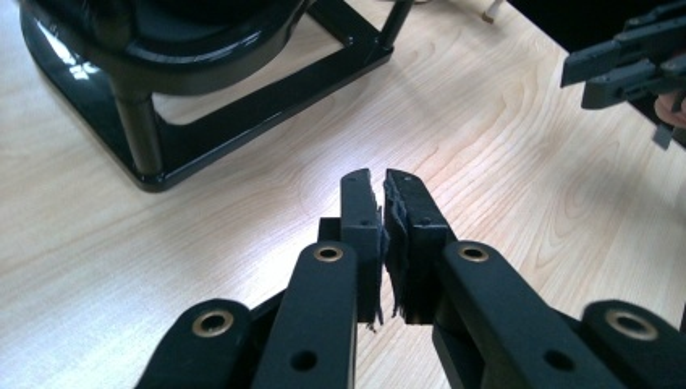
[INFO] estimated depth of pixel (301, 294): 6.2 cm
[INFO] estimated depth of pixel (327, 18): 34.5 cm
[INFO] estimated depth of pixel (643, 138): 44.8 cm
[INFO] estimated depth of pixel (479, 286): 6.3 cm
[INFO] estimated depth of pixel (371, 219): 8.3 cm
[INFO] estimated depth of pixel (617, 218): 35.2 cm
